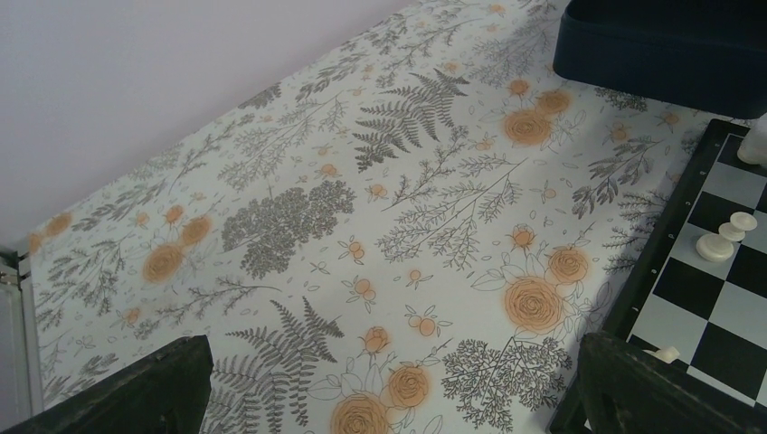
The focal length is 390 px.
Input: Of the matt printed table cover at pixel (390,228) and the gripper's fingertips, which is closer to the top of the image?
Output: The matt printed table cover at pixel (390,228).
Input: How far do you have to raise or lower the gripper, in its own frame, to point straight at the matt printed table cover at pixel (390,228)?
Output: 8.0 cm down.
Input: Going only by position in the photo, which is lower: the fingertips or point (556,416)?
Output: Point (556,416).
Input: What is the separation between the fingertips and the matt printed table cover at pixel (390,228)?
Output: 24.3 cm.
